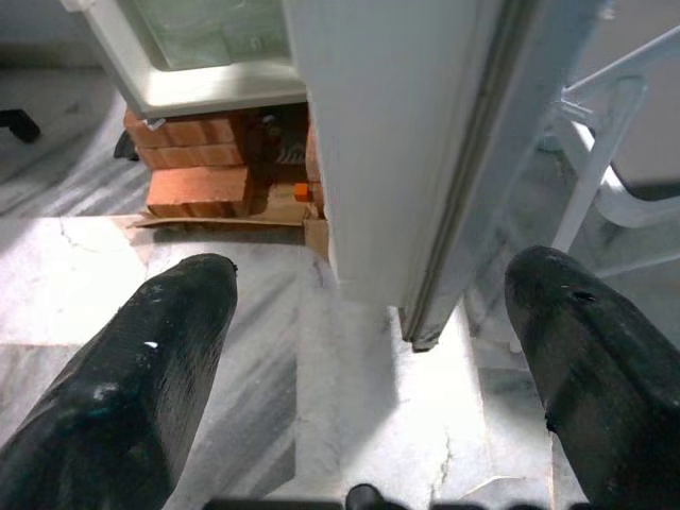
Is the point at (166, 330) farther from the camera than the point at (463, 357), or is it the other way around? point at (463, 357)
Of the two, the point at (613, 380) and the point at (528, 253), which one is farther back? point at (528, 253)
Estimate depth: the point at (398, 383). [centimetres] 75.1
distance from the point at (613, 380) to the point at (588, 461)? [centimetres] 1.7
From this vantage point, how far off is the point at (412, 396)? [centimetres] 73.9
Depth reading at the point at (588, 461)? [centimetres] 7.1
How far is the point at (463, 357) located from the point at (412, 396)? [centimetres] 11.3
